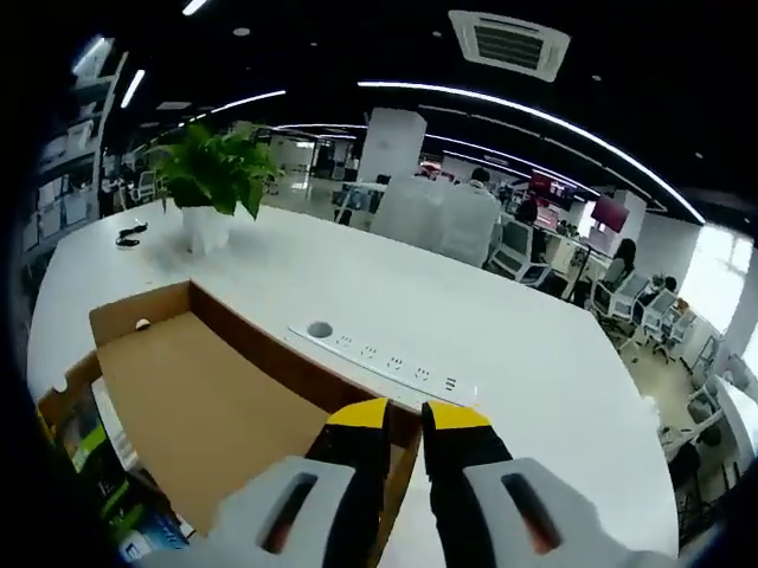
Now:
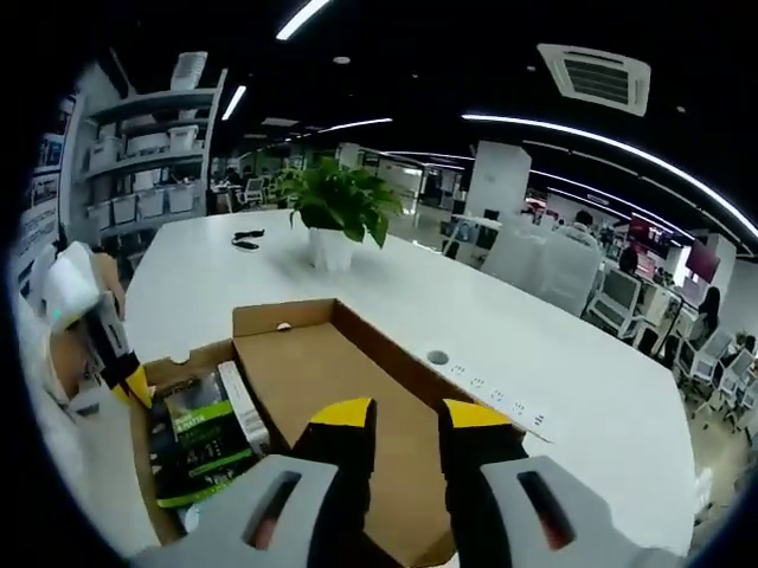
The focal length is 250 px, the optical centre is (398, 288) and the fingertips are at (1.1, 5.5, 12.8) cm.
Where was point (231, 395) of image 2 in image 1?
[104, 418]
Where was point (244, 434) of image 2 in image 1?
[120, 463]
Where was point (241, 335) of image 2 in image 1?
[102, 343]
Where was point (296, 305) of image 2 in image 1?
[151, 296]
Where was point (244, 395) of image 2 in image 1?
[113, 416]
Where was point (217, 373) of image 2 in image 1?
[91, 394]
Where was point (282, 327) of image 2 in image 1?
[140, 324]
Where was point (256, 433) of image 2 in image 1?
[129, 459]
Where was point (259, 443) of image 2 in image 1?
[138, 469]
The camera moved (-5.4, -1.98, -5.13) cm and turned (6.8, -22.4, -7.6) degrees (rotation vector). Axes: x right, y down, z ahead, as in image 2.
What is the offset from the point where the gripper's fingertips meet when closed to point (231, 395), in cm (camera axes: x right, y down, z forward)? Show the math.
Match in image 1: (104, 418)
Lens distortion: too large to triangulate
Depth by eye ≈ 20.1 cm
Right of the camera ≈ -17.6 cm
Down from the camera ≈ 11.3 cm
From the fingertips = (right, down, depth) − fingertips = (-17.6, 11.3, 20.1) − (1.1, 5.5, 12.8) = (-18.7, 5.8, 7.3) cm
Between the fingers? no
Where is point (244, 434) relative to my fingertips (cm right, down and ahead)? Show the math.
Match in image 1: (120, 463)
Lens distortion: too large to triangulate
Depth by eye ≈ 16.6 cm
Right of the camera ≈ -14.1 cm
Down from the camera ≈ 13.4 cm
From the fingertips = (right, down, depth) − fingertips = (-14.1, 13.4, 16.6) − (1.1, 5.5, 12.8) = (-15.2, 7.9, 3.8) cm
Between the fingers? no
